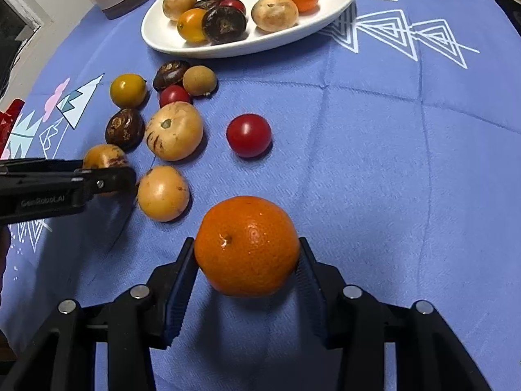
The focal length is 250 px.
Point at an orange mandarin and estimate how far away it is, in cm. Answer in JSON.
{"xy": [246, 246], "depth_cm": 9.4}
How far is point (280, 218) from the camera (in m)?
0.105
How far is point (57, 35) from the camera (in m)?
0.813
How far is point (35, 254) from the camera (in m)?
0.214
